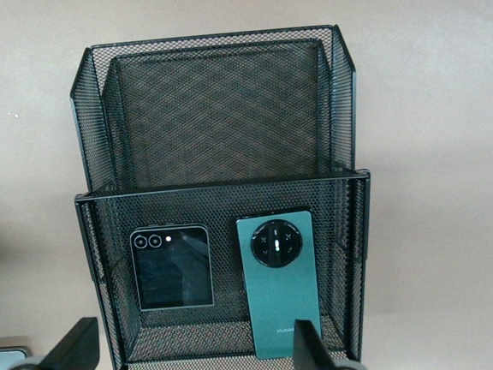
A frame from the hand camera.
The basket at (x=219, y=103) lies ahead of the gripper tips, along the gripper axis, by 257 millimetres.
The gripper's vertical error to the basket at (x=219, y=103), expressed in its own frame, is 157 millimetres up.
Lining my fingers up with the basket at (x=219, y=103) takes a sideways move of 11 millimetres right.
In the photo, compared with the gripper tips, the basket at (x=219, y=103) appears higher.
